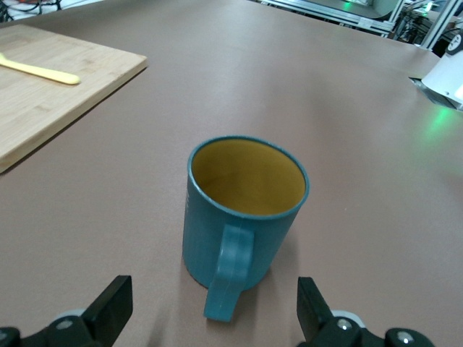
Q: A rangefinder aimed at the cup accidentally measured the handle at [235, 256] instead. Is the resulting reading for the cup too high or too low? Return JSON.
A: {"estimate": "too low"}
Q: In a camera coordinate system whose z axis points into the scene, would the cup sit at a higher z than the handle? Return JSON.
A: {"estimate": "yes"}
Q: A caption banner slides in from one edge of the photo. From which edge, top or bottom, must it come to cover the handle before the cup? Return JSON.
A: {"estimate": "bottom"}
